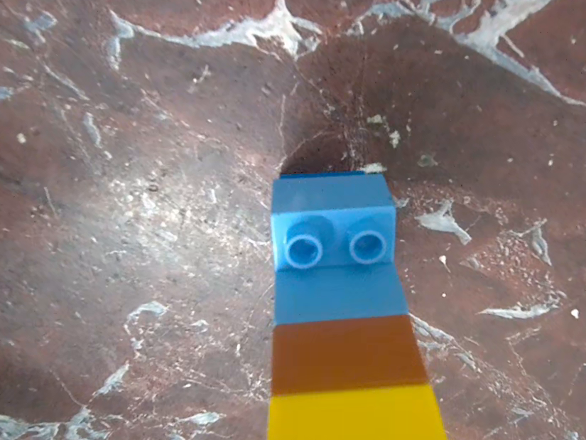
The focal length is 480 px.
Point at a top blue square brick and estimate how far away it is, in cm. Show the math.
Pixel: (331, 210)
Endpoints: (272, 224), (395, 217)
Span in pixels = √((395 − 272)² + (224 − 217)²) = 123 px
Physical span ≈ 3.1 cm
Distance = focal length × physical span ÷ span in pixels = 480 × 3.1 ÷ 123 = 12.1 cm
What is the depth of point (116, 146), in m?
0.16
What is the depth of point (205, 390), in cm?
21.9
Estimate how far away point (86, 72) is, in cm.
15.2
